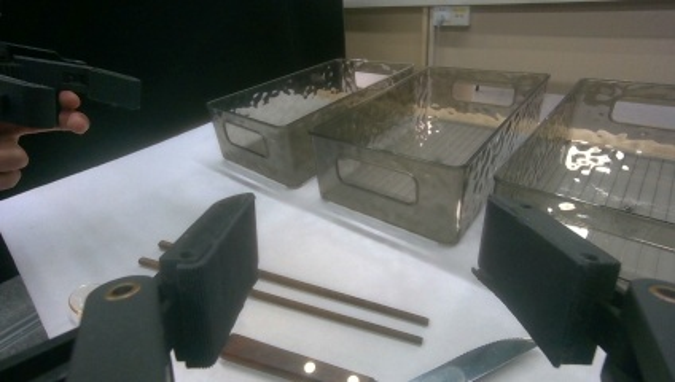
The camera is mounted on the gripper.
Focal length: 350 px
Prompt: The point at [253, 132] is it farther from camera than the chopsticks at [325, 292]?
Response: Yes.

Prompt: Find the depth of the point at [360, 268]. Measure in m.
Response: 0.279 metres.

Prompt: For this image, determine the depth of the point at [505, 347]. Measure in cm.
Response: 20.1 centimetres.

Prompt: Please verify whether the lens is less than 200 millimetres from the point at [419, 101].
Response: No.

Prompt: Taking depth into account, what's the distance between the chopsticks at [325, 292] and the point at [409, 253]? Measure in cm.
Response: 7.8 centimetres.

